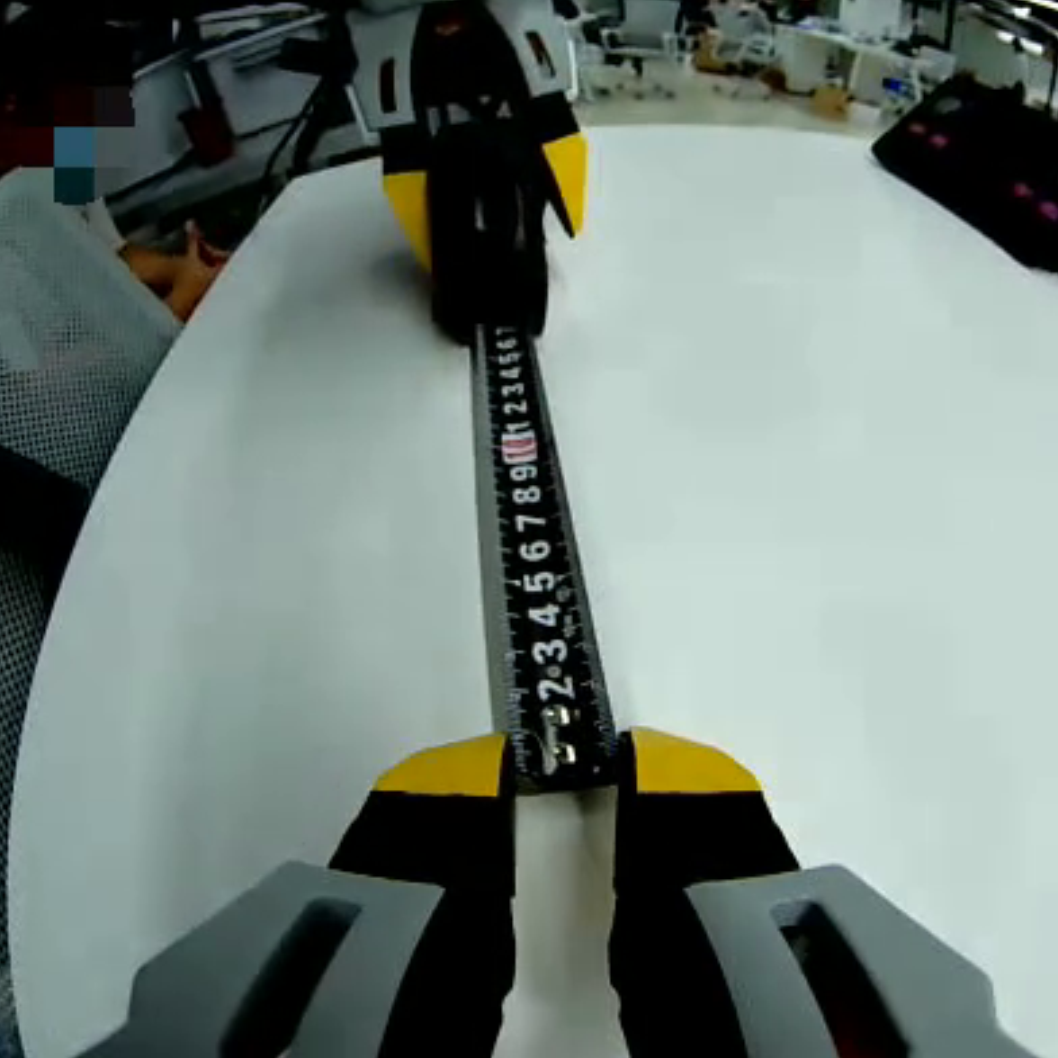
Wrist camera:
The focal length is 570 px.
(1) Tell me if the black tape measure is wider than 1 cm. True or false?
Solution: True
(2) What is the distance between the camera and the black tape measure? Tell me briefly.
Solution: Looks like 12 cm.
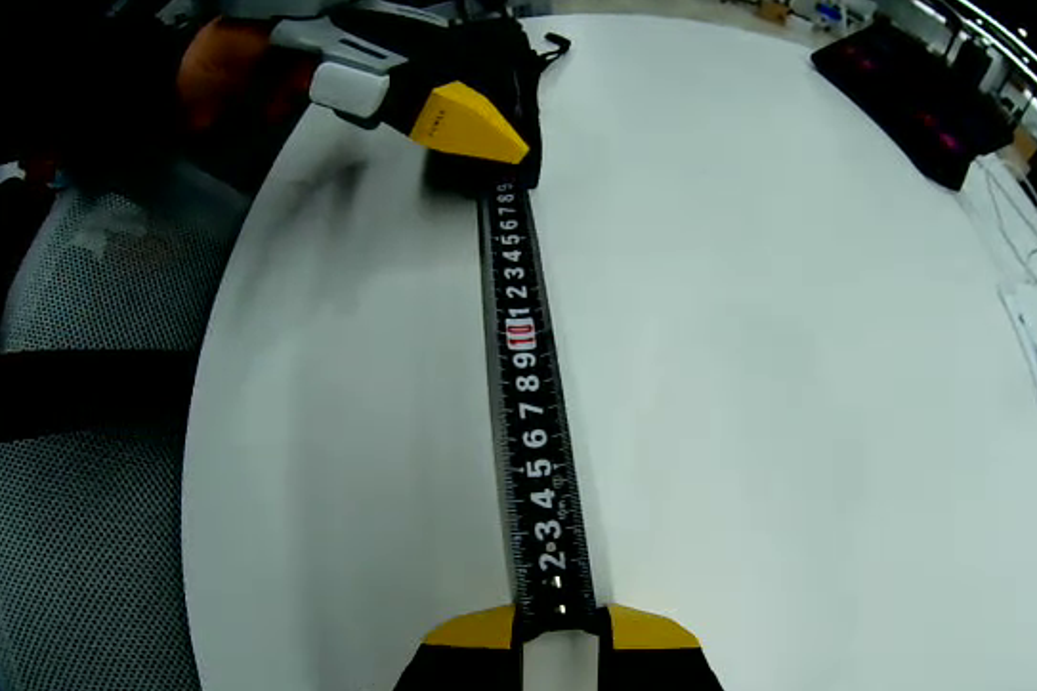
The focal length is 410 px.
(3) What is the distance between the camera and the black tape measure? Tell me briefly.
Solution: Looks like 12 cm.
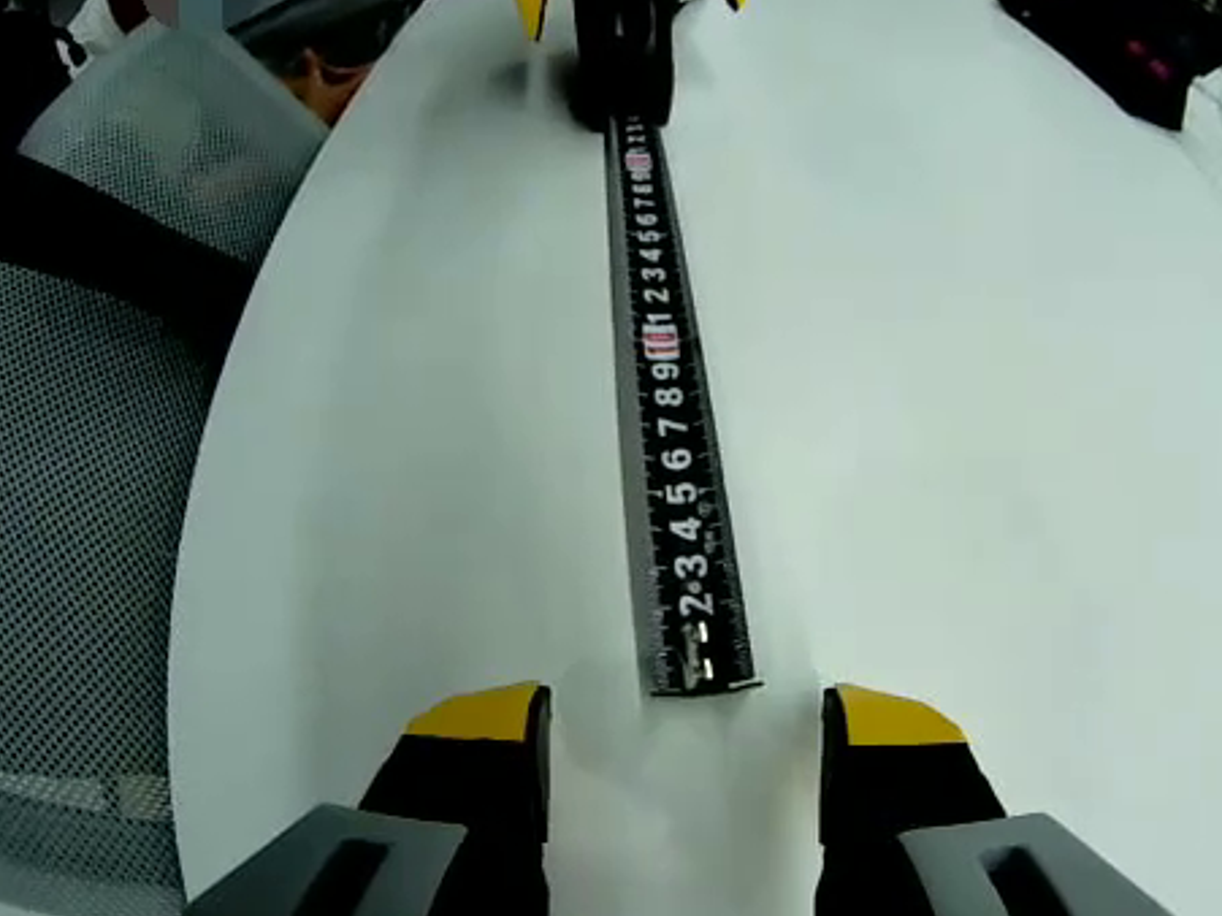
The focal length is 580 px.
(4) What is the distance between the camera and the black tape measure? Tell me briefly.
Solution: Looks like 13 cm.
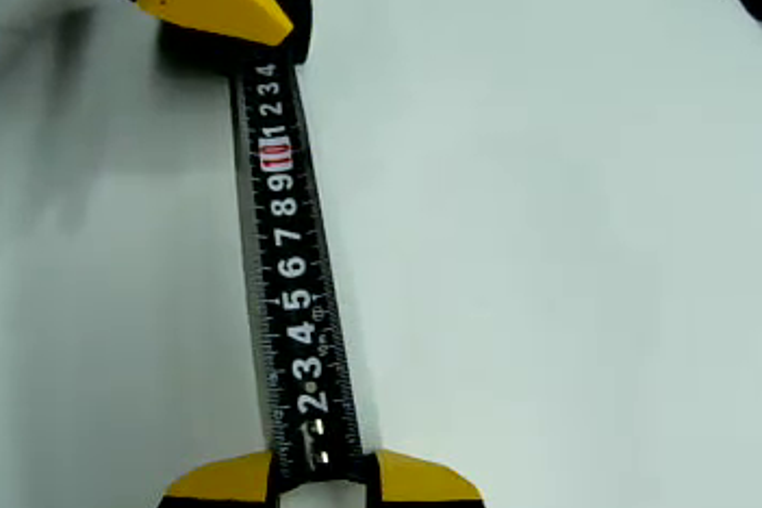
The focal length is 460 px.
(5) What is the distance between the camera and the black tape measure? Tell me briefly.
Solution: Looks like 12 cm.
